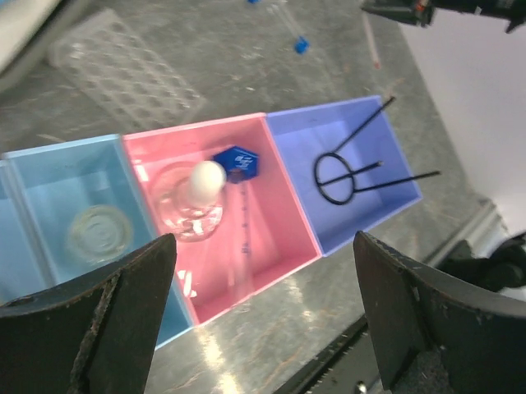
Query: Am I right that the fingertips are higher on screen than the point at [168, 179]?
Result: no
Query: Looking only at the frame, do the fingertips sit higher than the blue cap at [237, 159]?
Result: no
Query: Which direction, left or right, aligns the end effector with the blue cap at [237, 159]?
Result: left
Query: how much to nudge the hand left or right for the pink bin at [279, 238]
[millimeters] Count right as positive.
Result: 16
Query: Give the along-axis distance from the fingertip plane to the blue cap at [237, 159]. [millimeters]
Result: 172
